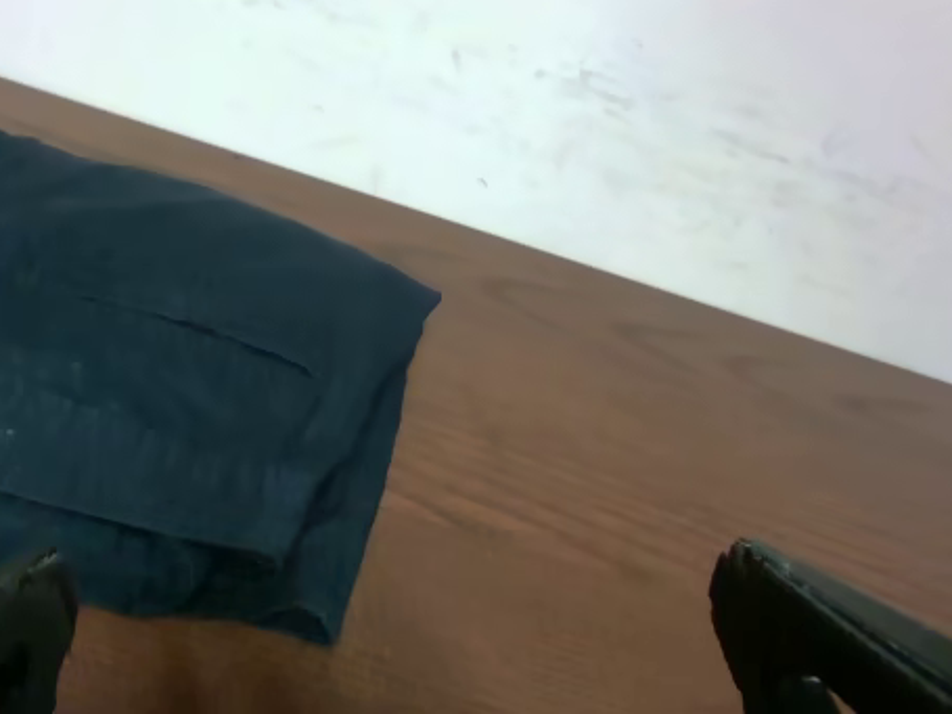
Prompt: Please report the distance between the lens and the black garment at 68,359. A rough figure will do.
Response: ~27 cm

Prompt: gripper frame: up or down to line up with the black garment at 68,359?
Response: down

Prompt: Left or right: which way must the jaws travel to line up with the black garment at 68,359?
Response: left

